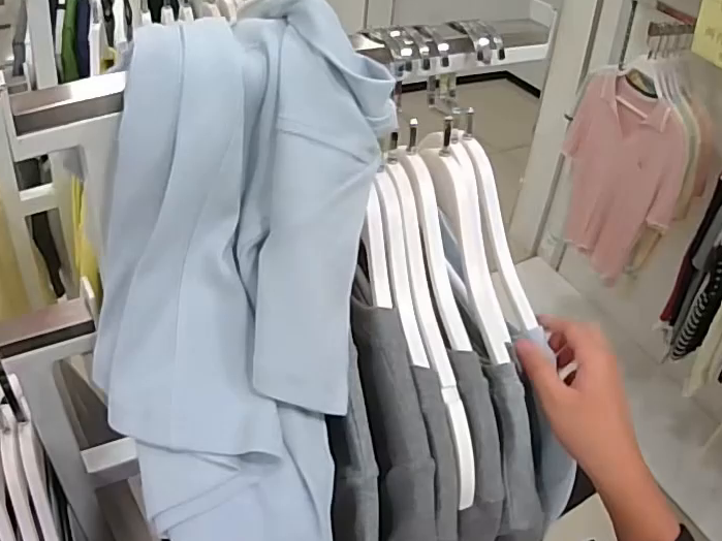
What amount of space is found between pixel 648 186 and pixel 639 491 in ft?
4.461

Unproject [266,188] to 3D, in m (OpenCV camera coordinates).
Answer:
(-0.051, -0.044, 0.344)

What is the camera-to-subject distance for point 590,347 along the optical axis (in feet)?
1.375

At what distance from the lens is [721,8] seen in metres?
1.229

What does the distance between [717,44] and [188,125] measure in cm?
142.5

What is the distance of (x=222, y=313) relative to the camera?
34.7 cm

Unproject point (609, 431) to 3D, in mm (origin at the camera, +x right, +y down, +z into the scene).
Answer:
(164, 106, 390)

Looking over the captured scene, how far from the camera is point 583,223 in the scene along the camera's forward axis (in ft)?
6.025

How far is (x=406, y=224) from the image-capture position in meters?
0.442

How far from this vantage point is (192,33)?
314 millimetres

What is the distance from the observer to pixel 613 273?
1.732 m

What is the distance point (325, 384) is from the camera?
14.67 inches

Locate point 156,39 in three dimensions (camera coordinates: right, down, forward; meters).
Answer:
(-0.104, -0.119, 0.303)

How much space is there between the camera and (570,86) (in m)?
2.151
